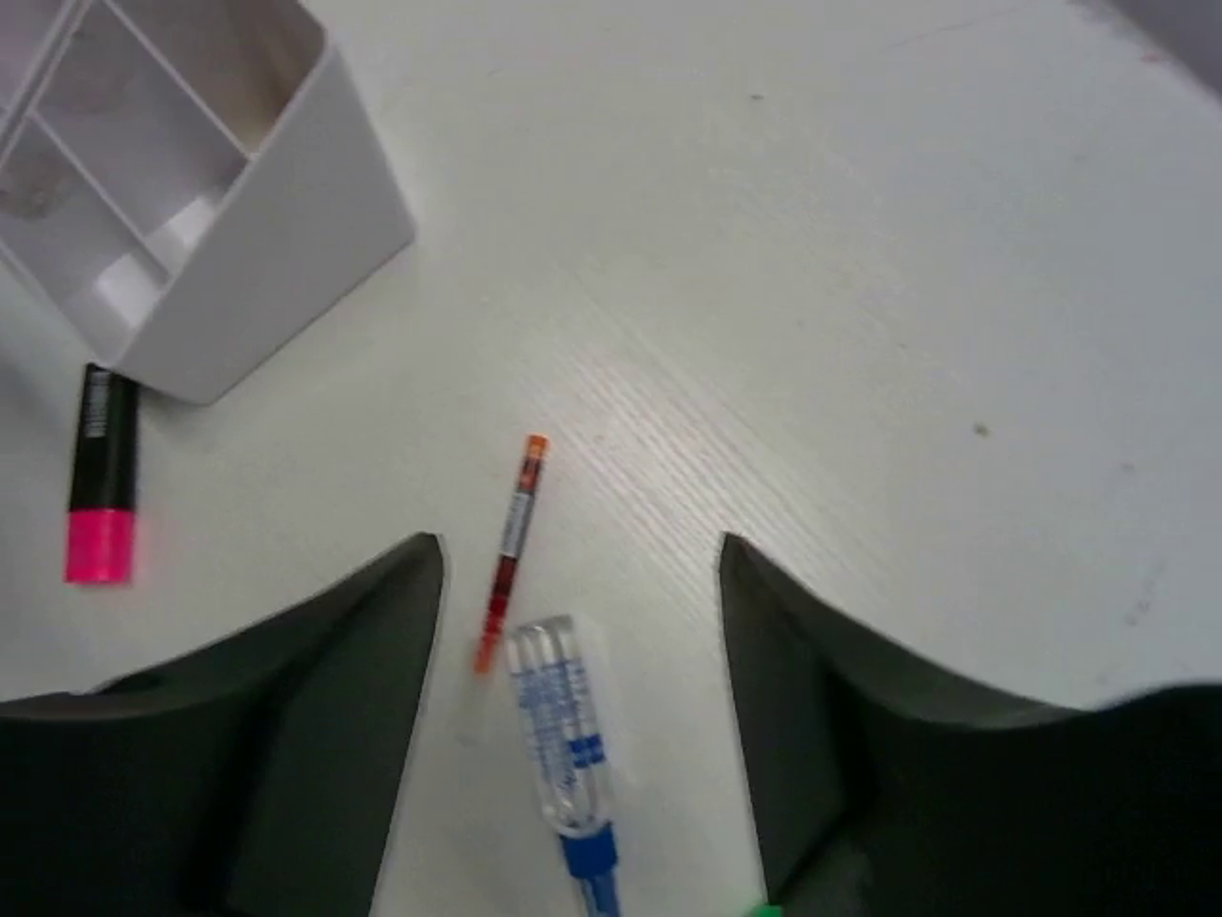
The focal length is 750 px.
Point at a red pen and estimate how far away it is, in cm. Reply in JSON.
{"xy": [537, 444], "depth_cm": 35.4}
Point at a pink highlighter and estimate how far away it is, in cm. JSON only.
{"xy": [107, 425], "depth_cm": 34.8}
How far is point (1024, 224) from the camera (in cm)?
38.4
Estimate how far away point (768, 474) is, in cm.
36.0
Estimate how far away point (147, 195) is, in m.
0.355
